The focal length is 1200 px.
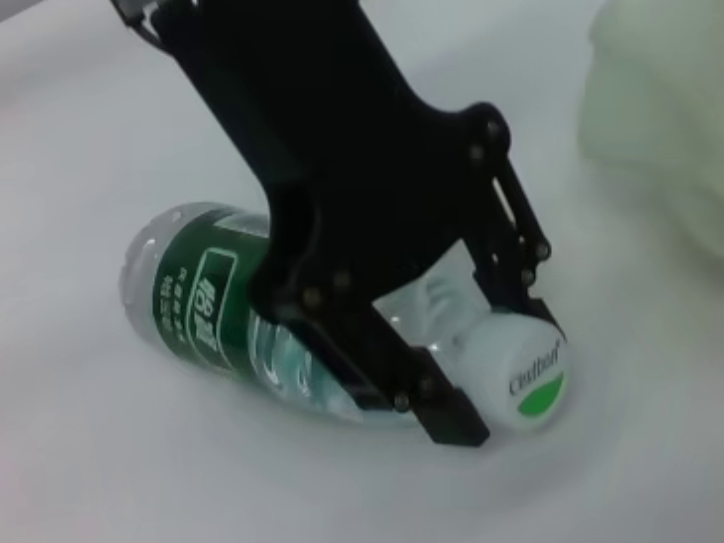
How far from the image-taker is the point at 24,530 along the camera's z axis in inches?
17.39

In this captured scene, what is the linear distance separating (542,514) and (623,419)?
40 mm

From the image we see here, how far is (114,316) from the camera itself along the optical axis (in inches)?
20.22

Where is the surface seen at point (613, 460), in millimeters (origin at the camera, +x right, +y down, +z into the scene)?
(76, 58, 363)

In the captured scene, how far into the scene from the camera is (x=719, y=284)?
396 millimetres

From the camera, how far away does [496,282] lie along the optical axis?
35.9 centimetres

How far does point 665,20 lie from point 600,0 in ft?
0.37

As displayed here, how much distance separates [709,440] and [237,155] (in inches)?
11.37

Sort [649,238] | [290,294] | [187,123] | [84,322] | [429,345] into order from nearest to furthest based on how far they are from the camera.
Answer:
[290,294] < [429,345] < [649,238] < [84,322] < [187,123]

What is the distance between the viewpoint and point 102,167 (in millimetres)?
607

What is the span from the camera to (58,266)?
55.6 cm

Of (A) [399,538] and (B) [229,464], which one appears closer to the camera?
(A) [399,538]

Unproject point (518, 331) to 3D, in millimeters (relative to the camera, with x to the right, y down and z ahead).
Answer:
(46, 18, 350)

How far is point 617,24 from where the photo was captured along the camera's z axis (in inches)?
16.96

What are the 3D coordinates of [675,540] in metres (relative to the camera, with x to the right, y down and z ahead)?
(0.088, 0.076, 0.336)

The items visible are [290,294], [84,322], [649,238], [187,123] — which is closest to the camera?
[290,294]

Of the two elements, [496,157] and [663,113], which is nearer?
[496,157]

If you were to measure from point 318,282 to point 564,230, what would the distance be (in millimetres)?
165

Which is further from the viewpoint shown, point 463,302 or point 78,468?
point 78,468

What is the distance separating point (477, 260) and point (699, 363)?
8.2cm

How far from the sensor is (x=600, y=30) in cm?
42.8

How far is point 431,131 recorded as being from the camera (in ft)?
1.03

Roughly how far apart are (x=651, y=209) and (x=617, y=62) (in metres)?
0.06
